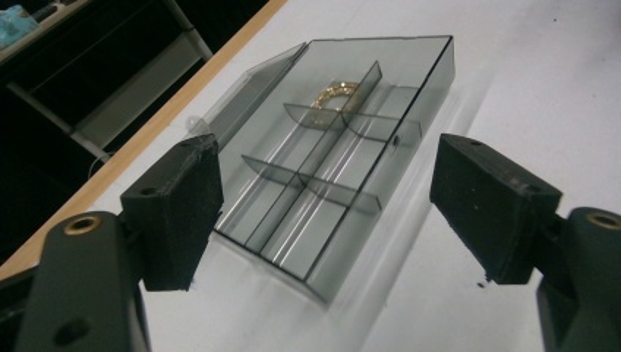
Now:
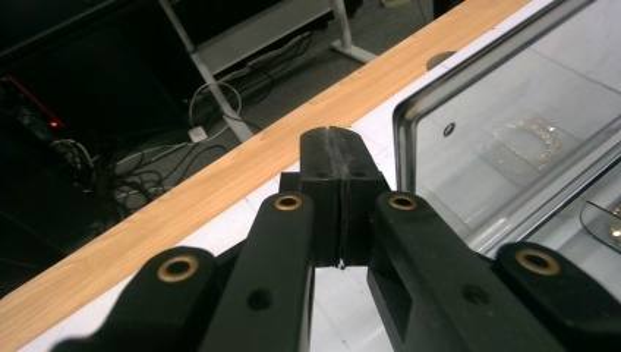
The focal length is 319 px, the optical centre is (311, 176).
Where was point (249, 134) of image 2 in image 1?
hidden
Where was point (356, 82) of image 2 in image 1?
[181, 96]
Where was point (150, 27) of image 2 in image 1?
[13, 121]
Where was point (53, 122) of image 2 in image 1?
out of view
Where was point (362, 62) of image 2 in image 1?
hidden
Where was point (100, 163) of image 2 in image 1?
out of view
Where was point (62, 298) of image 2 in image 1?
out of view
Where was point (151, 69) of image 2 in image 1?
[29, 162]
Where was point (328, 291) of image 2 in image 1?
hidden
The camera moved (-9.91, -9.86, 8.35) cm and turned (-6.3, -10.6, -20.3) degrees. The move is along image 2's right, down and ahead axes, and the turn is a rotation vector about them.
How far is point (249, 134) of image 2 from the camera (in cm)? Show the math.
Same point in image 1: hidden, so can't triangulate
Depth ~ 148.7 cm
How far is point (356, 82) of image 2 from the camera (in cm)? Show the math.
Same point in image 1: (181, 96)
Lens distortion: small
With the camera's turn undone = (181, 96) rotated by (6.3, 10.6, 20.3) degrees = (282, 33)
Disparity in x = 282 - 356 = -74 px
Pixels from centre = 282 - 311 = -29 px
Depth = (focal length * move right - pixels from centre * move ahead) / disparity = (319 * (-9.91) - (-29) * 8.35) / (-74) = (-3161.29 - (-242.15)) / (-74) = -2919.14 / (-74) = 39.4 cm
